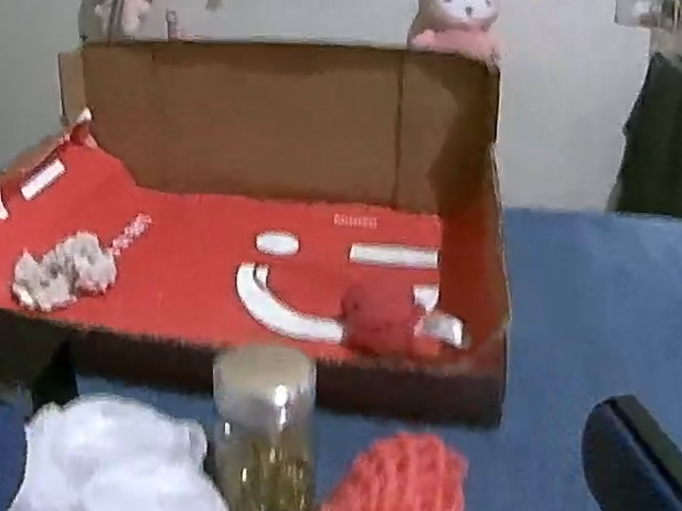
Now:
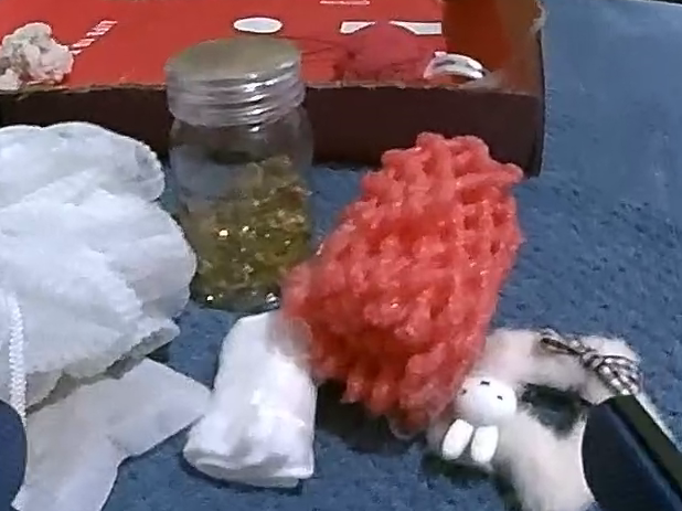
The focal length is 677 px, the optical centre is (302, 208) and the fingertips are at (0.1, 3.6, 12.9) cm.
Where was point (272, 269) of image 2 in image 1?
out of view
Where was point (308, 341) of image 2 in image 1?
out of view
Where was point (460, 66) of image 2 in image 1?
[444, 329]
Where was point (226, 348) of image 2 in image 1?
out of view
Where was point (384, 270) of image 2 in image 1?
out of view
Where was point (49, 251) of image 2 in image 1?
[128, 509]
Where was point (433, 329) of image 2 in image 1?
out of view
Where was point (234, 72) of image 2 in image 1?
[267, 384]
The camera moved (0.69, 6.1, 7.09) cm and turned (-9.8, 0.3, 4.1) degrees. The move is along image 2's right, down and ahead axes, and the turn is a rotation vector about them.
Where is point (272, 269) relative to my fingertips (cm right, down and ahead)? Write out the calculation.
Match in image 1: out of view, so can't triangulate
Depth by eye ≈ 20.8 cm
Right of the camera = (x - centre x) × depth / focal length = (272 - 302) × 20.8 / 677 = -0.9 cm
Down from the camera = (y - centre y) × depth / focal length = (269 - 208) × 20.8 / 677 = 1.9 cm
From the fingertips = (right, down, depth) - fingertips = (-0.9, 1.9, 20.8) - (0.1, 3.6, 12.9) = (-1.0, -1.7, 7.9) cm
If I closed now, would that point be between the fingertips? no
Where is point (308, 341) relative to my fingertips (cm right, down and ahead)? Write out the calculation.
Match in image 1: out of view, so can't triangulate
Depth by eye ≈ 16.7 cm
Right of the camera = (x - centre x) × depth / focal length = (308 - 302) × 16.7 / 677 = 0.1 cm
Down from the camera = (y - centre y) × depth / focal length = (341 - 208) × 16.7 / 677 = 3.3 cm
From the fingertips = (right, down, depth) - fingertips = (0.1, 3.3, 16.7) - (0.1, 3.6, 12.9) = (0.0, -0.3, 3.8) cm
If I closed now, would that point be between the fingertips? no
